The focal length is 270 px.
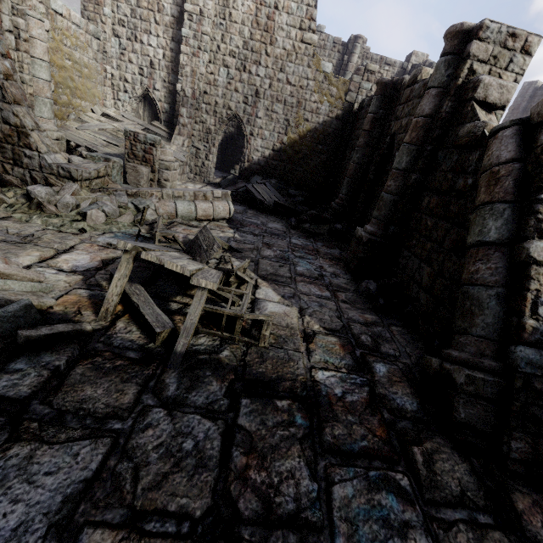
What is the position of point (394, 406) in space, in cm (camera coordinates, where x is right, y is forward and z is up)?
(163, 360, -179)

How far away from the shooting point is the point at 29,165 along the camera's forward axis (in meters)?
7.02

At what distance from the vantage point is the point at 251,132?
15508 mm

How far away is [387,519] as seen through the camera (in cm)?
238

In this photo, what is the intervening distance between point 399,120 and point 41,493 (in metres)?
11.3

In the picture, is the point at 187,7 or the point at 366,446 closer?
the point at 366,446

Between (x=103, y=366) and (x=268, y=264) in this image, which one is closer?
(x=103, y=366)

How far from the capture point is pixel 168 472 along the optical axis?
233 cm

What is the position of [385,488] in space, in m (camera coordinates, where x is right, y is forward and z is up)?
(1.10, 2.62, -2.09)

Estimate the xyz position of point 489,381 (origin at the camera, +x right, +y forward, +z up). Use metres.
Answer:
(2.69, 3.36, -1.36)

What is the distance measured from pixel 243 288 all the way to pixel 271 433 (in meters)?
3.15

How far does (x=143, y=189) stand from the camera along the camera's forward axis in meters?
8.16

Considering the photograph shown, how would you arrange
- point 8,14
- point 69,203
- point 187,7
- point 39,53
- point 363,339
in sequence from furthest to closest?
point 187,7 → point 39,53 → point 8,14 → point 69,203 → point 363,339

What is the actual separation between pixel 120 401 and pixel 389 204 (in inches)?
283

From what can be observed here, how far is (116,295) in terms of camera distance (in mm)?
3781

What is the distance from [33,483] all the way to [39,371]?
46.6 inches

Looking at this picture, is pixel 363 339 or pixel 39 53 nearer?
pixel 363 339

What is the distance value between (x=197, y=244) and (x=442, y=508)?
600 centimetres

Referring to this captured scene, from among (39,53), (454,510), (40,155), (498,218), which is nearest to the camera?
(454,510)

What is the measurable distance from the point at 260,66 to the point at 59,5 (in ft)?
28.3

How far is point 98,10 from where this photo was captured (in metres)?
13.3

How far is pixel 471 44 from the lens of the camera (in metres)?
5.57

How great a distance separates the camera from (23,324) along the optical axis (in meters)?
3.20
